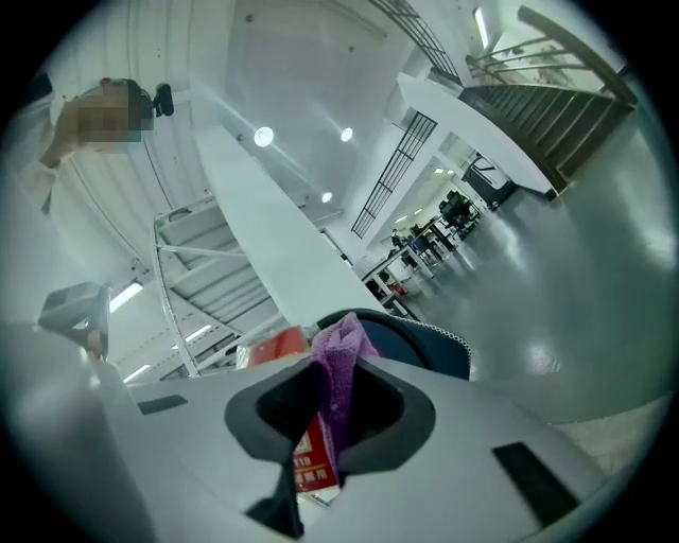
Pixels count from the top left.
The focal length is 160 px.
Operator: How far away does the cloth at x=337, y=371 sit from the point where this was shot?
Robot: Approximately 0.08 m.
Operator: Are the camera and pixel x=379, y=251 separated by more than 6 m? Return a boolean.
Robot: True
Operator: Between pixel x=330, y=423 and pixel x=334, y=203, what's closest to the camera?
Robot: Pixel x=330, y=423 sits closer.
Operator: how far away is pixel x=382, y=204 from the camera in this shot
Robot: I'd estimate 5.96 m.
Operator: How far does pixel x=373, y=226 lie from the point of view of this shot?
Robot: It's roughly 6.77 m from the lens.
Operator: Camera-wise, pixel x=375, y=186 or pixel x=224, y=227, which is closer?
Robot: Pixel x=224, y=227 is nearer.
